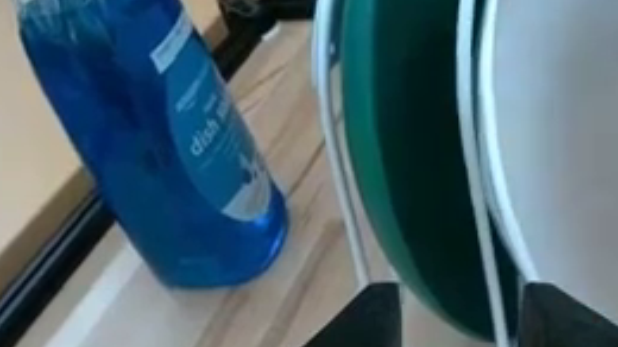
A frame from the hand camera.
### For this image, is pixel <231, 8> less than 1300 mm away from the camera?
Yes.

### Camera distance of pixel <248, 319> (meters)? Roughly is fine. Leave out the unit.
0.49

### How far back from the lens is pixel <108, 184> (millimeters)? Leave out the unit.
474

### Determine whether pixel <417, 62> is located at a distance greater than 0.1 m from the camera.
Yes.

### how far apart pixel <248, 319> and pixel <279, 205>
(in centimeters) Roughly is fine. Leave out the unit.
9

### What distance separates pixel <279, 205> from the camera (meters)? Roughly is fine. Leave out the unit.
0.54

